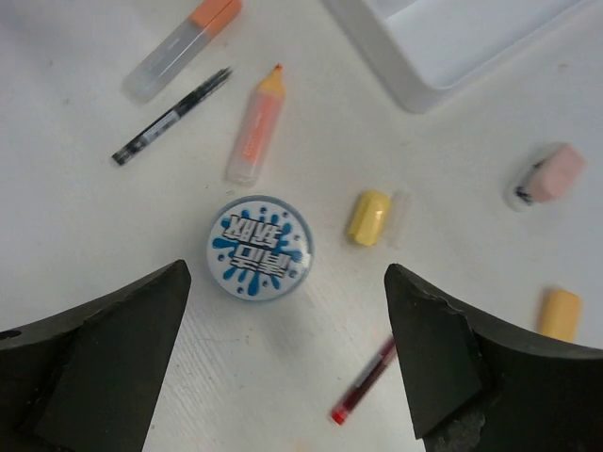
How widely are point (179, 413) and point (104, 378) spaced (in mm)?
200

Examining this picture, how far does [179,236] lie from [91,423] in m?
0.202

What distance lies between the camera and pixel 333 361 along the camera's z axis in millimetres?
278

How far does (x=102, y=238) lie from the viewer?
0.884 feet

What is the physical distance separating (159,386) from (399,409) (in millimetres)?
215

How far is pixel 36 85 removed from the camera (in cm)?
27.8

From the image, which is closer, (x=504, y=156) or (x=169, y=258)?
(x=169, y=258)

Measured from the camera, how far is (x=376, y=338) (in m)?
0.284

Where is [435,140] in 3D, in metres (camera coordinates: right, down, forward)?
(0.114, -0.077, 0.314)

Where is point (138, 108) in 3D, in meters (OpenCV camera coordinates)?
(-0.128, -0.096, 0.285)

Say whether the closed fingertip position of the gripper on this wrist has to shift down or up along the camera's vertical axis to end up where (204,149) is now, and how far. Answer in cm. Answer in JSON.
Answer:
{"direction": "up", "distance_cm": 8.1}

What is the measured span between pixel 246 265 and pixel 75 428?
136 millimetres

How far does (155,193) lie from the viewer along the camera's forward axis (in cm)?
27.9

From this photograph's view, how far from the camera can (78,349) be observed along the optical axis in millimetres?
77

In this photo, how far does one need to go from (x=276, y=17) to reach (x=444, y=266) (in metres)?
0.251

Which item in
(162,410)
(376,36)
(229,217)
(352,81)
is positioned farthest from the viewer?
(352,81)

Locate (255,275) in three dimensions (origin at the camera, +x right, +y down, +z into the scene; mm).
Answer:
(-26, 25, 211)

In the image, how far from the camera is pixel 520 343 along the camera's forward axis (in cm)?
7.3

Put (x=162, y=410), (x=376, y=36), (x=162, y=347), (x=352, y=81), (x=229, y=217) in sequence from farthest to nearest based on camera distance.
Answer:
(x=352, y=81)
(x=376, y=36)
(x=162, y=410)
(x=229, y=217)
(x=162, y=347)

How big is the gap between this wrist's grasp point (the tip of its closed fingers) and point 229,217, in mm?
77

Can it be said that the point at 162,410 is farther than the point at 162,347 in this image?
Yes

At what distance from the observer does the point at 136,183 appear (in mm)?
278

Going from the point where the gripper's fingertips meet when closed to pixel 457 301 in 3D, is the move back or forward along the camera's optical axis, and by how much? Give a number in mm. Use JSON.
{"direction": "back", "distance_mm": 46}

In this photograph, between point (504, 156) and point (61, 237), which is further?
point (504, 156)

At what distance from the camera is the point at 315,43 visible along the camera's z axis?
31.2cm

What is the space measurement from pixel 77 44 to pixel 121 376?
0.295 metres

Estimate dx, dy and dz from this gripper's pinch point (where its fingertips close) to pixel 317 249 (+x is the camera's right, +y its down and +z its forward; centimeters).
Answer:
(1.9, -0.3, 13.9)
